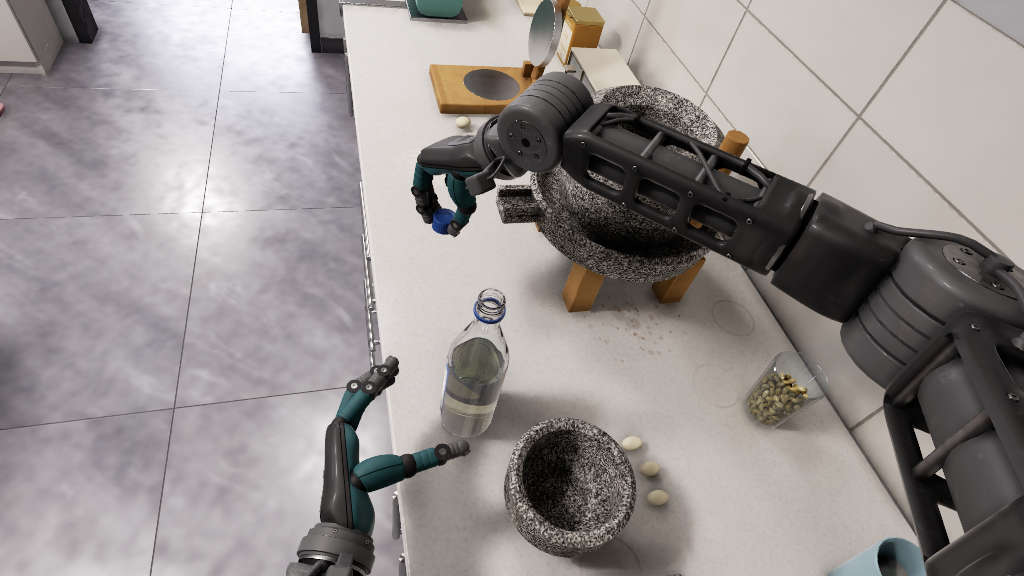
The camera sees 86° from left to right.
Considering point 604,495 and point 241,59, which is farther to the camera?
point 241,59

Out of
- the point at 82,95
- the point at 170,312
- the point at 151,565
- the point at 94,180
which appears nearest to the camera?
the point at 151,565

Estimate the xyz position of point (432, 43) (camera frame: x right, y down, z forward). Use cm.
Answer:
(-18.3, -56.3, 127.0)

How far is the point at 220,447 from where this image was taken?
1500mm

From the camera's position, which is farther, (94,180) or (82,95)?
(82,95)

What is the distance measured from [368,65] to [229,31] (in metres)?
2.188

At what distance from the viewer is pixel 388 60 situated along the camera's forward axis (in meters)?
1.190

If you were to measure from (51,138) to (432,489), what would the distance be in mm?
2403

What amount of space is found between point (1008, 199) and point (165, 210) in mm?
2281

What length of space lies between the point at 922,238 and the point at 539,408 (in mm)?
454

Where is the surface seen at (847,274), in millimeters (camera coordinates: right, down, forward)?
(245, -10, 403)

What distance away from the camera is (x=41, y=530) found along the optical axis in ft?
4.293

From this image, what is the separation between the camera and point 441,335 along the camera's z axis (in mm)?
760

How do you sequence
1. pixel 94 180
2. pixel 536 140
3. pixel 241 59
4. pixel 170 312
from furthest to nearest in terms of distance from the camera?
1. pixel 241 59
2. pixel 94 180
3. pixel 170 312
4. pixel 536 140

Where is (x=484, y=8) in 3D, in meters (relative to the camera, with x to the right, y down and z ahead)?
(-0.071, -0.726, 1.432)

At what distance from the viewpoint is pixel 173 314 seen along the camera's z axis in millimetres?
1734

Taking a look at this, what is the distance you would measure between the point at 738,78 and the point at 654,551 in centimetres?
75.4

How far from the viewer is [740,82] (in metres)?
0.927

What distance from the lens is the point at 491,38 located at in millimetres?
1334

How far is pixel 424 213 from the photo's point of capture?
68.6 cm

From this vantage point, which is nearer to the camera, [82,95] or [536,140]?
[536,140]

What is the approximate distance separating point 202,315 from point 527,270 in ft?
4.412

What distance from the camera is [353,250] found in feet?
6.658
